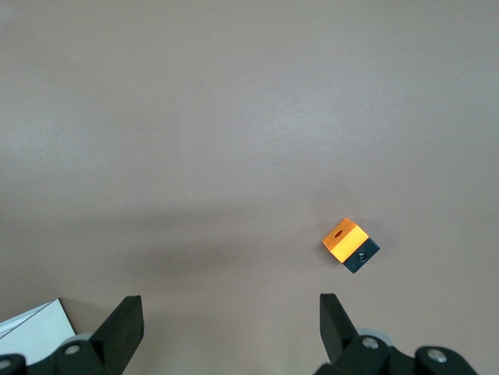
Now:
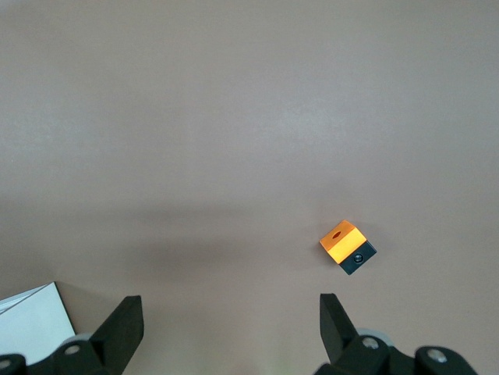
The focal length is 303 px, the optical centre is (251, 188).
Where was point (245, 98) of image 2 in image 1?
[238, 101]
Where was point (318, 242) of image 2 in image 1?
[320, 242]
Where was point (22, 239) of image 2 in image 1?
[23, 257]
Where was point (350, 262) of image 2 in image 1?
[354, 261]
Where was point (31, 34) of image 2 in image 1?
[20, 52]
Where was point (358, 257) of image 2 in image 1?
[361, 255]
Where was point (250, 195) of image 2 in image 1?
[249, 199]
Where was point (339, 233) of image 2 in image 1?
[341, 231]
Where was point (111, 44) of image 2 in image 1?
[100, 56]
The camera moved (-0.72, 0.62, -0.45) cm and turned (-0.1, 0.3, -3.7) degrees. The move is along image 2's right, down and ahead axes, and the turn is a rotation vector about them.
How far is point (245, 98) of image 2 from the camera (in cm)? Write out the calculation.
Same point in image 1: (238, 101)
Lens distortion: small
Without the rotation = (238, 101) rotated by (0.1, -0.3, 3.7) degrees = (242, 100)
Parallax in x = 242 - 245 = -3 px, too small to triangulate
Depth by eye ≈ 61.2 cm
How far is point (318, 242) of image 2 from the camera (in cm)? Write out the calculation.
Same point in image 1: (320, 242)
Lens distortion: small
Without the rotation = (320, 242) rotated by (0.1, -0.3, 3.7) degrees = (315, 246)
Parallax in y = 246 - 242 = 4 px, too small to triangulate
Depth by eye ≈ 64.3 cm
